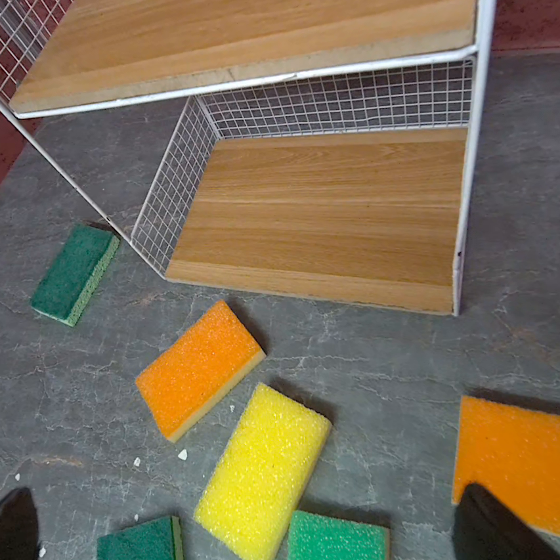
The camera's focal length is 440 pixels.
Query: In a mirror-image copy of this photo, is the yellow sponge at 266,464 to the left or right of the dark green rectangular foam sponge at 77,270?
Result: Left
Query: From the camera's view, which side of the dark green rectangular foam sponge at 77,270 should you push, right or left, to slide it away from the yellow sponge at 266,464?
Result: Right
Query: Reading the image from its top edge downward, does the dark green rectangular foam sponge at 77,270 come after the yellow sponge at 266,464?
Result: No
